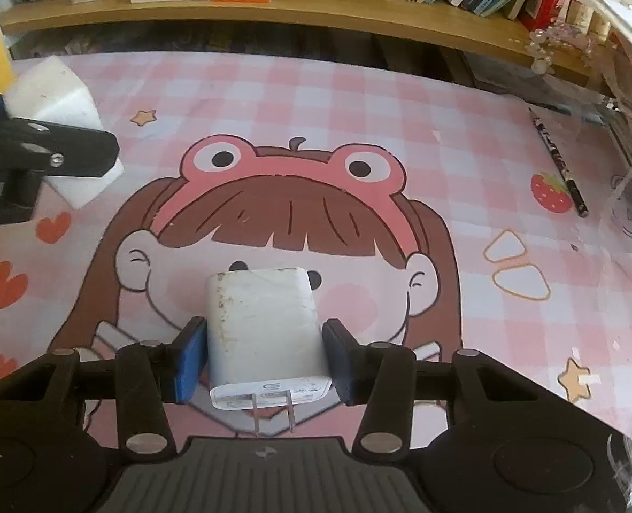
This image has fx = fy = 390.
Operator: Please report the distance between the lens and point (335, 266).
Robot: 201 millimeters or so.
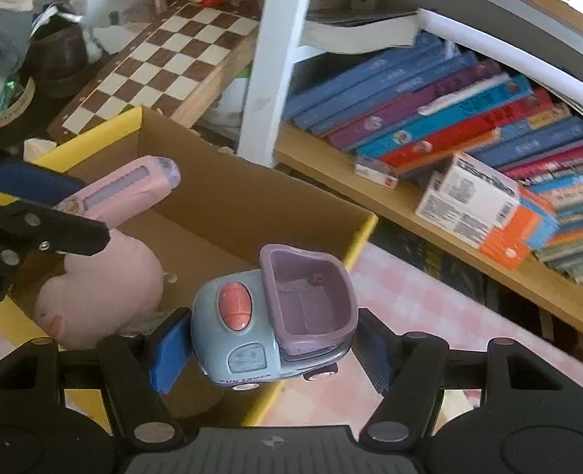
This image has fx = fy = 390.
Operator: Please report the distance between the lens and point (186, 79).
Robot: 417 millimeters or so.
